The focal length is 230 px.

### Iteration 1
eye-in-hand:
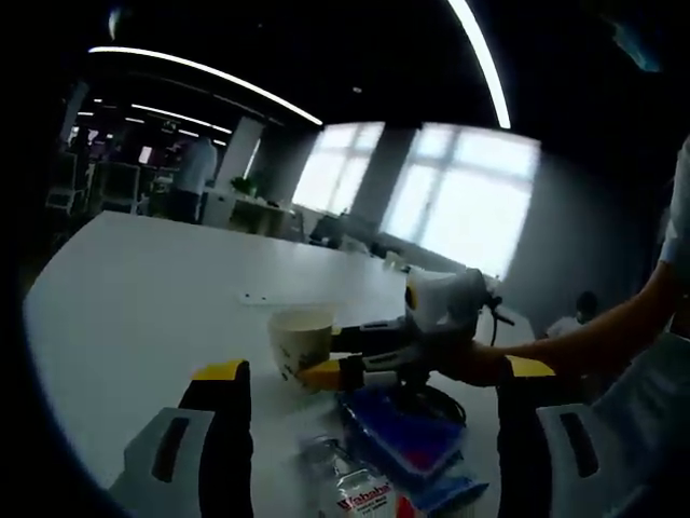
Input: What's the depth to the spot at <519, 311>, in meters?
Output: 1.96 m.
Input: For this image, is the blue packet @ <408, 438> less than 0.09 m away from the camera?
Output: No.

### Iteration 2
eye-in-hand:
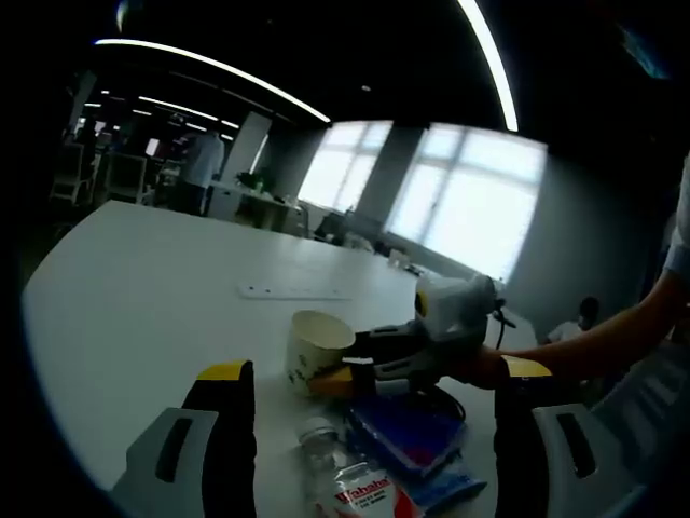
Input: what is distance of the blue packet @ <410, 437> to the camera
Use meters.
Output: 0.17 m.
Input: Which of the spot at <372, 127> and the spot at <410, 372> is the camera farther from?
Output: The spot at <372, 127>.
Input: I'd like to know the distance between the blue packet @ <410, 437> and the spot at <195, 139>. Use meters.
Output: 2.75 m.

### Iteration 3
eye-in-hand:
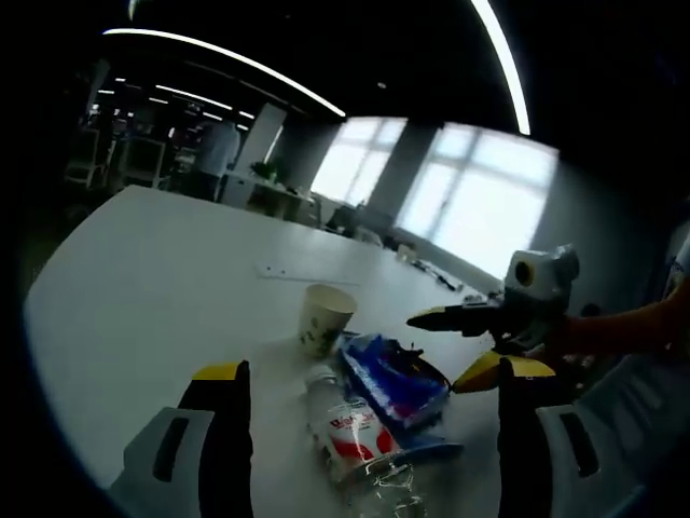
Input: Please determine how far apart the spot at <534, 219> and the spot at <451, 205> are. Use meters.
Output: 1.05 m.
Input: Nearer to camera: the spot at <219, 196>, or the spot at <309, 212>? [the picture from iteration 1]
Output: The spot at <219, 196>.
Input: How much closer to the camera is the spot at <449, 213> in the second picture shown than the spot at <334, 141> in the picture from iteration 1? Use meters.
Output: 1.29 m.

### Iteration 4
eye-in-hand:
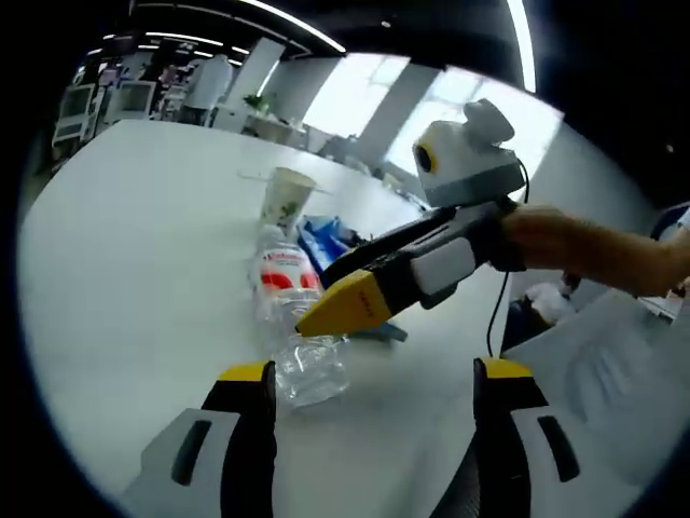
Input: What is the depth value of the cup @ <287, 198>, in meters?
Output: 0.26 m.
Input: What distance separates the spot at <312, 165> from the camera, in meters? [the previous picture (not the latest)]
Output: 4.53 m.

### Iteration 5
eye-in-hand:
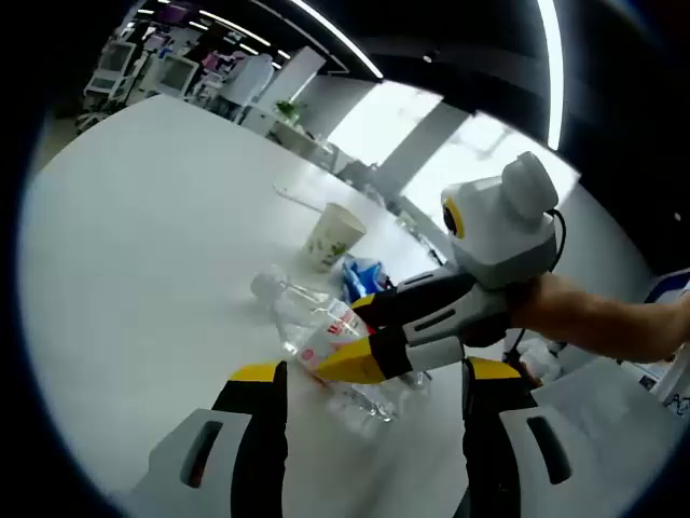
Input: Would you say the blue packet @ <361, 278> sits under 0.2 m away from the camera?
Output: No.
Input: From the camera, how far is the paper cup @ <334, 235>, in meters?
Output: 0.28 m.
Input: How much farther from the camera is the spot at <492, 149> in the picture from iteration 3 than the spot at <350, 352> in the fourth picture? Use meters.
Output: 2.10 m.

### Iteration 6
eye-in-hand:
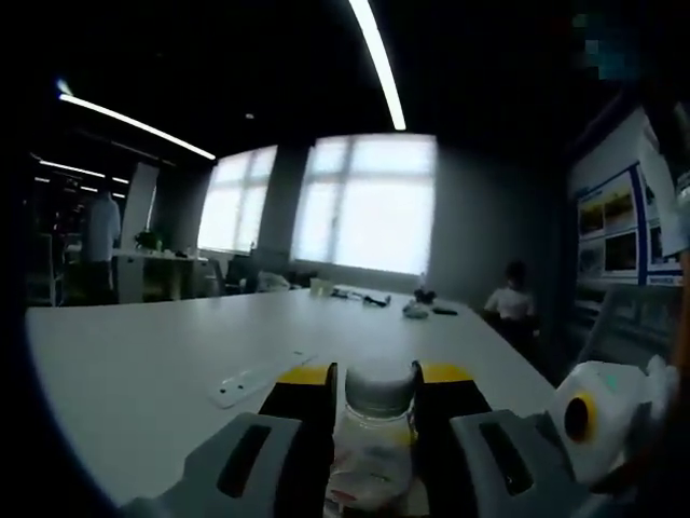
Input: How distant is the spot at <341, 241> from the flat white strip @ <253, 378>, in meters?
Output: 2.47 m.
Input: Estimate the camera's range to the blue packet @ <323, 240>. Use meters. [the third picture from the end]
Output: 0.29 m.
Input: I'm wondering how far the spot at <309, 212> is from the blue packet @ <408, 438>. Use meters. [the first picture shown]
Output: 4.07 m.
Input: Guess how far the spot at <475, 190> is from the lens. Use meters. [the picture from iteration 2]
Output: 2.36 m.
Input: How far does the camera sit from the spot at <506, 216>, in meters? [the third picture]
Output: 2.18 m.
